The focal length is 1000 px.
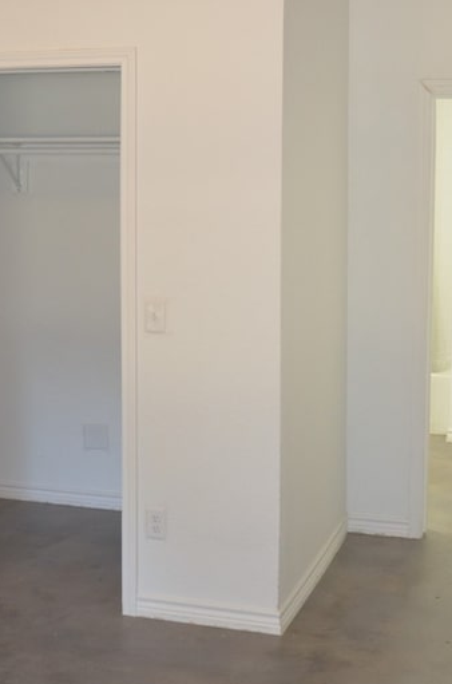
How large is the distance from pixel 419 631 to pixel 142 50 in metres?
2.31

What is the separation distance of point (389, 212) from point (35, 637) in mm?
2315

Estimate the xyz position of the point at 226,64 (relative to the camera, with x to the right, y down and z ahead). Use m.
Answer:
(0.00, -0.95, 3.39)

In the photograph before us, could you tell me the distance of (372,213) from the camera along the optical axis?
4.53 meters

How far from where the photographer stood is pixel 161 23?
3.46m

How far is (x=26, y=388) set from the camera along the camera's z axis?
5077mm

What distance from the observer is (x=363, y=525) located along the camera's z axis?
473 cm

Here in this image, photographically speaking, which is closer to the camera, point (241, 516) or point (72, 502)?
point (241, 516)

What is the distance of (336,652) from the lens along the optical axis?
350cm

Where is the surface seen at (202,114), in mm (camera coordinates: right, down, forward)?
(-82, -793, 3450)

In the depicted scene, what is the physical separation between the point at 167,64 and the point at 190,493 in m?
1.53

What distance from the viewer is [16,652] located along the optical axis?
3506 millimetres

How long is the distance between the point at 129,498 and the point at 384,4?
7.99 feet

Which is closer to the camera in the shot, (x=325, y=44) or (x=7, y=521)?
(x=325, y=44)

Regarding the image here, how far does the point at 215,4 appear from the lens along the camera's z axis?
3382 millimetres

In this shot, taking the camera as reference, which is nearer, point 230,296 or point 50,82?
point 230,296

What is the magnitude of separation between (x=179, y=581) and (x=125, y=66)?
6.12 feet

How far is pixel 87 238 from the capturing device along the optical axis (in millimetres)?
4899

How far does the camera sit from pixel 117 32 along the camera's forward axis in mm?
3517

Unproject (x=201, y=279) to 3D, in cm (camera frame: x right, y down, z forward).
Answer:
(-9, -22, 354)

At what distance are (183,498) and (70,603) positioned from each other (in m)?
0.65
